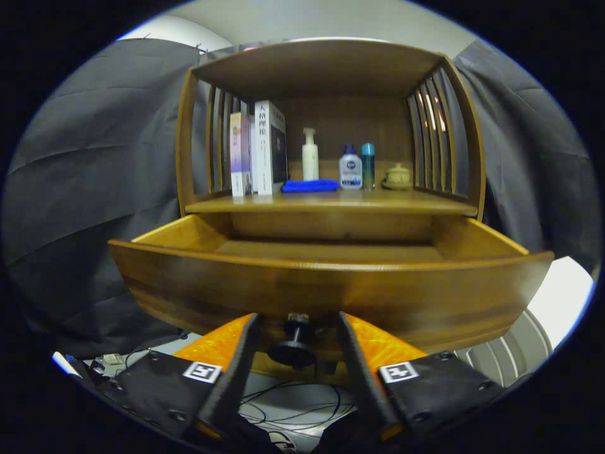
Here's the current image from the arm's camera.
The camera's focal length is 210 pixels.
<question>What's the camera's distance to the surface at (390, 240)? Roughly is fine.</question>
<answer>438 mm, roughly.</answer>
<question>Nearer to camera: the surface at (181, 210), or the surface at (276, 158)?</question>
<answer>It looks like the surface at (181, 210) is nearer.</answer>
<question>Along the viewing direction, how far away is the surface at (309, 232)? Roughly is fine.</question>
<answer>477 mm.</answer>
